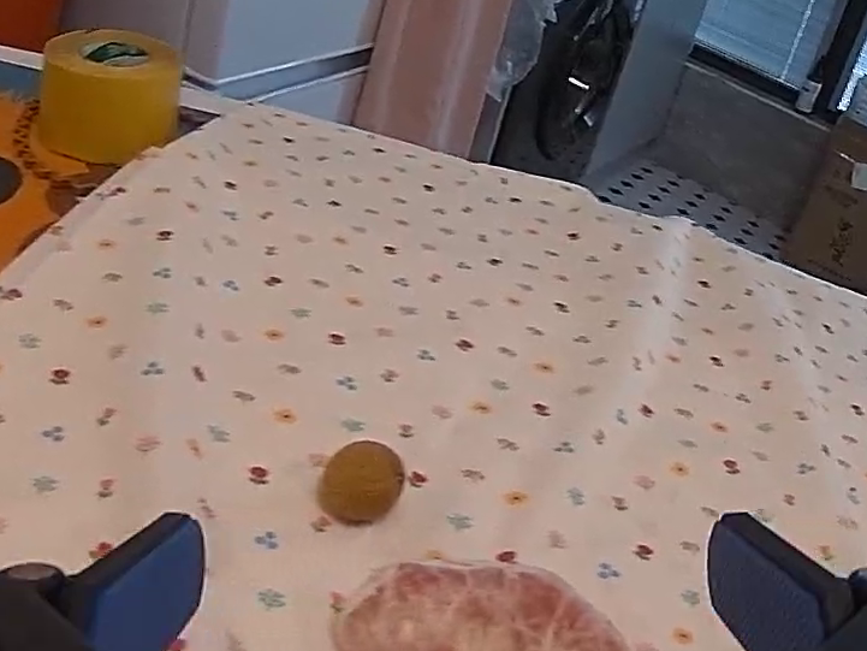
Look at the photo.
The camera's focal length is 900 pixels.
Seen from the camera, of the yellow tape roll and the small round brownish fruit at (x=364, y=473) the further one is the yellow tape roll.
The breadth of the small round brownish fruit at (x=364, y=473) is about 2.5 centimetres.
